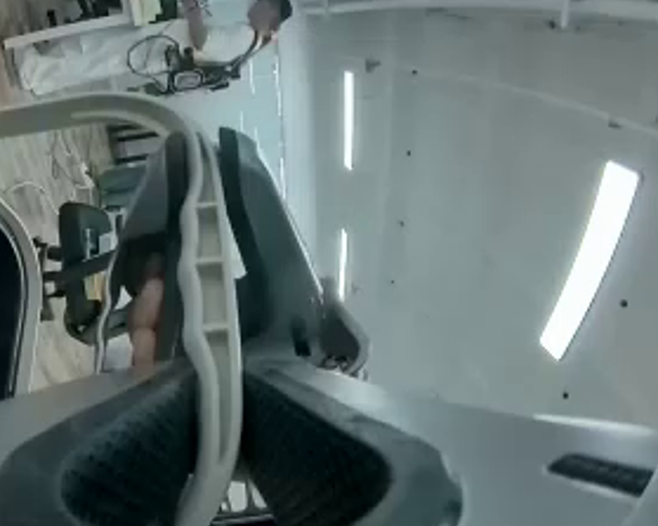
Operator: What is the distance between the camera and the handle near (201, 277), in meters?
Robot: 0.10 m
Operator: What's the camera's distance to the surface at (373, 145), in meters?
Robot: 3.88 m
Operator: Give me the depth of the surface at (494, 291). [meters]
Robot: 3.12 m
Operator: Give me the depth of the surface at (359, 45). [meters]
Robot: 3.47 m
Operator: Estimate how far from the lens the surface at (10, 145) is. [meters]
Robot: 1.11 m
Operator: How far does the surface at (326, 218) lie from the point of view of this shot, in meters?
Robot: 4.73 m
